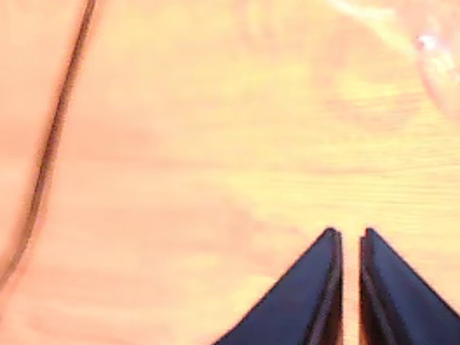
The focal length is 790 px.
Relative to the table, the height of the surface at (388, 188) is 0 millimeters.
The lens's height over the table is 308 millimeters.
